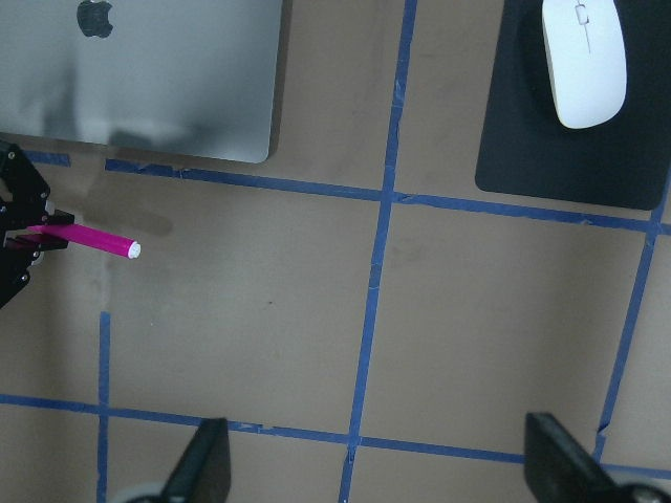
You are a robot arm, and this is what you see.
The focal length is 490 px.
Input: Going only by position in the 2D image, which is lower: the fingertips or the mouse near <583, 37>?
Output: the fingertips
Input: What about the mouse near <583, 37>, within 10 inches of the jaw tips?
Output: no
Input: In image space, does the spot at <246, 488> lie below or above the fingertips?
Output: below
